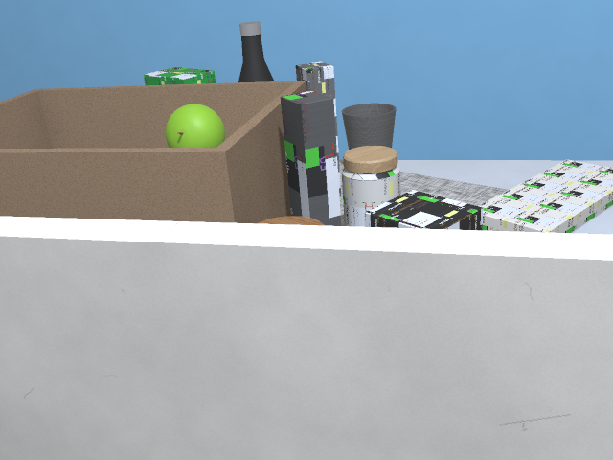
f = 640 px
Relative to the camera, point (203, 251) sits at a depth of 23.8 centimetres.
Point (553, 92) is at a depth of 116.5 centimetres.
Ranking point (262, 164) and point (123, 359) by depth, the farther comes out as point (262, 164).
The camera is separated from the box @ (311, 156) by 64.8 centimetres.
The 3D distance between the box @ (311, 156) and point (60, 164) comes to 24.1 centimetres.
Between point (246, 86) and point (197, 209), the one lying at greater depth is point (246, 86).
The image puts point (60, 164) at a depth of 59.5 centimetres.
The vector from point (123, 359) to point (553, 92) has a length of 108.4 centimetres.
